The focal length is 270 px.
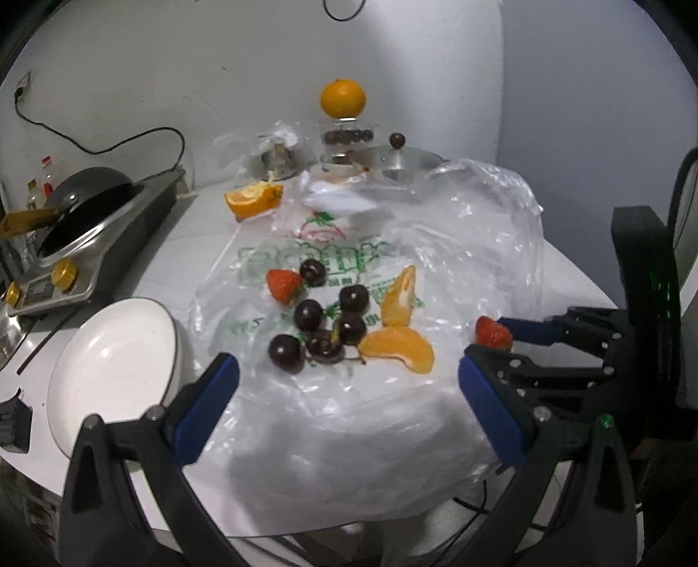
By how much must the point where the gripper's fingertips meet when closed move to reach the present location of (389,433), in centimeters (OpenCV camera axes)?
(2.7, 6.5, 2.3)

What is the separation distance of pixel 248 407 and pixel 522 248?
264 mm

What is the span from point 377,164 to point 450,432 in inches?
15.07

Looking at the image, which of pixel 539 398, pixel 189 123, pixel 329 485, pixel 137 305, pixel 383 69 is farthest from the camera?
pixel 383 69

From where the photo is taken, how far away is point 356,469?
0.438 ft

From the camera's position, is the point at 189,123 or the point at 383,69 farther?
the point at 383,69

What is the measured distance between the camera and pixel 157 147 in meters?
0.49

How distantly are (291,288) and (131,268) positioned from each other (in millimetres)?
309

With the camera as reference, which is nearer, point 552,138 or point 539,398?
point 539,398

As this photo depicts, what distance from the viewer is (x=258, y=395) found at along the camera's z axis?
0.583ft

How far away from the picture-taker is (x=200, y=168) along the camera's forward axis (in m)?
0.56

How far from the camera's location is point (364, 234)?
0.979 feet

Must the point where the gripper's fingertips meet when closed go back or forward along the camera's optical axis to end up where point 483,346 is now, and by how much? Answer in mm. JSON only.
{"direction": "forward", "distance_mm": 31}

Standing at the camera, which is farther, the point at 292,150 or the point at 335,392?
the point at 292,150

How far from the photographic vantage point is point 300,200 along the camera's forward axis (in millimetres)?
255

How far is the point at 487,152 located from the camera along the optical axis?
745 mm

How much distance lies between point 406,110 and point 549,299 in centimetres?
61.6

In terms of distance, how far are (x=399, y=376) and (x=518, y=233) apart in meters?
0.17

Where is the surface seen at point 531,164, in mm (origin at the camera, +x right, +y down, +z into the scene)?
(405, -259, 445)

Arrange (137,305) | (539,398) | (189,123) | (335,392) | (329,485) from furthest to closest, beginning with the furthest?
(189,123), (137,305), (335,392), (329,485), (539,398)

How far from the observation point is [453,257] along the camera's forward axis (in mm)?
262

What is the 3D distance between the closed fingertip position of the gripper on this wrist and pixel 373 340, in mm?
76

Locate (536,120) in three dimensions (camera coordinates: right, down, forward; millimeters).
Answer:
(401, -342, 381)

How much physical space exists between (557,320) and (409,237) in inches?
7.03

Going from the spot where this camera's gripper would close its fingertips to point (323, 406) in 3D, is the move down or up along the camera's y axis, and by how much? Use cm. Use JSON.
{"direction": "down", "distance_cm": 5.3}

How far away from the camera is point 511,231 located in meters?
0.22

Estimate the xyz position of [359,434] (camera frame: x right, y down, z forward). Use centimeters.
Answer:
(0.8, 10.0, 15.5)
